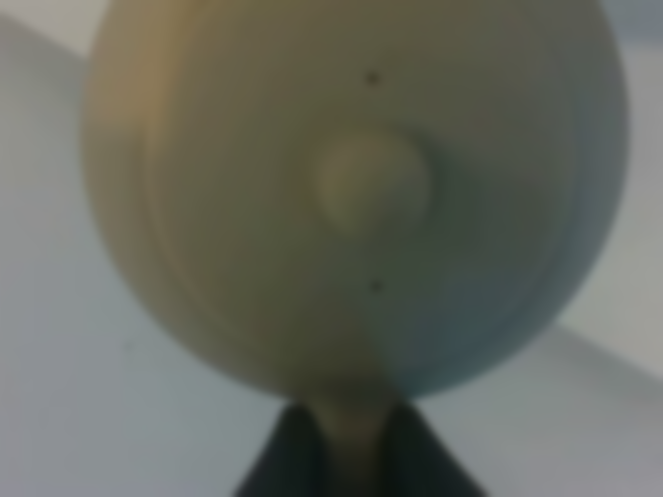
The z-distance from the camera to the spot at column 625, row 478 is 340 mm.
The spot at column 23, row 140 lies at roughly 317 mm from the camera.
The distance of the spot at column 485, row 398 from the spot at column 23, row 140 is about 247 mm.
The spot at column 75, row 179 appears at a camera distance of 322 mm.
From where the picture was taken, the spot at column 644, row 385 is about 319 mm away.
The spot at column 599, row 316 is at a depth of 309 mm.
